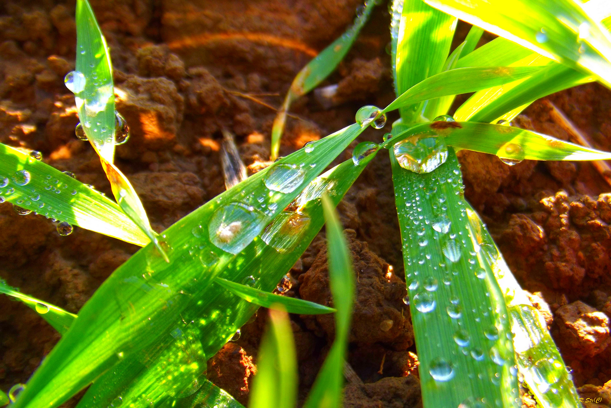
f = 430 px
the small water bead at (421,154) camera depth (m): 0.05
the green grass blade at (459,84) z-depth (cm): 4
